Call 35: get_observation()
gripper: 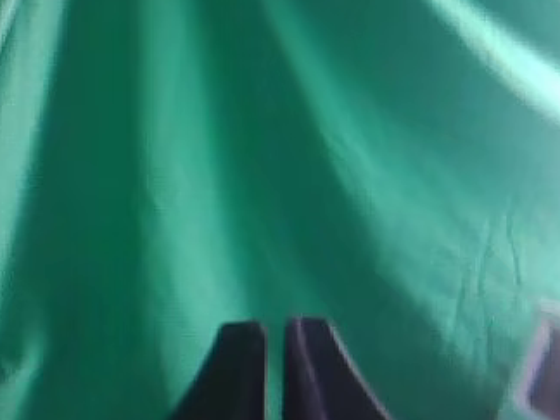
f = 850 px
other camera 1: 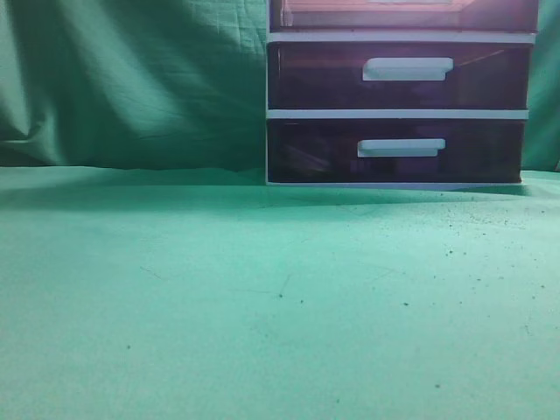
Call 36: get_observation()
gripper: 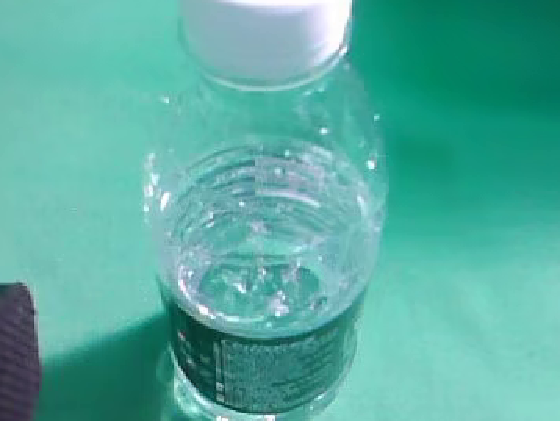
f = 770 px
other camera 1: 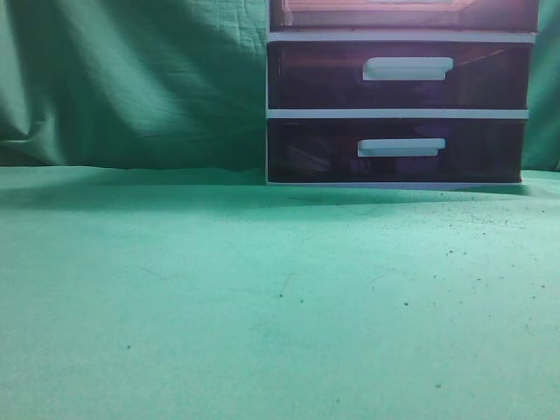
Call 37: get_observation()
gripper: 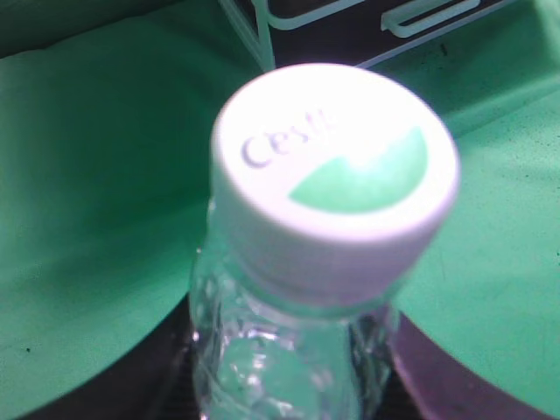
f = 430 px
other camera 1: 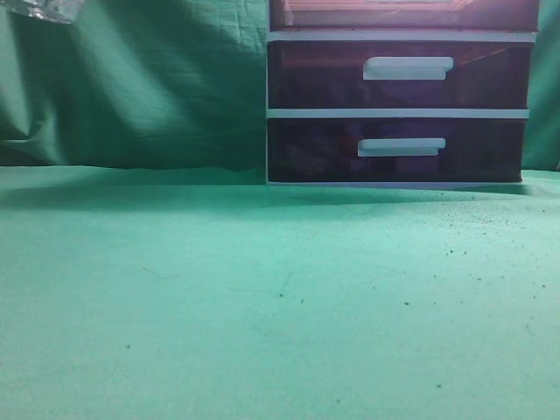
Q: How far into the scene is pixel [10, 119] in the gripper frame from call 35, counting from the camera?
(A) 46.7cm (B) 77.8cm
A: B
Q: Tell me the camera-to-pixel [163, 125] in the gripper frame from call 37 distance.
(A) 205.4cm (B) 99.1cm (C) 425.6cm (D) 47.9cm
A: D
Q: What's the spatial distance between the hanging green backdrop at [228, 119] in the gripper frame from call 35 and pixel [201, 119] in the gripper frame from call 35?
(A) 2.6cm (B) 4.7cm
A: A
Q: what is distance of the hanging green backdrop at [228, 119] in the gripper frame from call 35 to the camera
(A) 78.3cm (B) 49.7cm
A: A
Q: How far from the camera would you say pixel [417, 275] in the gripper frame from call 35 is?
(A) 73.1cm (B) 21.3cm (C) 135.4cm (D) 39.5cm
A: A
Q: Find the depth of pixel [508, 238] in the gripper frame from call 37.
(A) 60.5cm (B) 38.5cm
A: B
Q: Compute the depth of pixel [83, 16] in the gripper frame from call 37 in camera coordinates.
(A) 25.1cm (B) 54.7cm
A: B
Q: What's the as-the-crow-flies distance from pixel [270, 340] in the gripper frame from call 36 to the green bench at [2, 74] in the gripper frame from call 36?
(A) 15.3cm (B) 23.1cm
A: B
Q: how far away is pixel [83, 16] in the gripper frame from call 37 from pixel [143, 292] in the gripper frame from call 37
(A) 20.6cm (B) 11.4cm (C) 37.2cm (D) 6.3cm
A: C
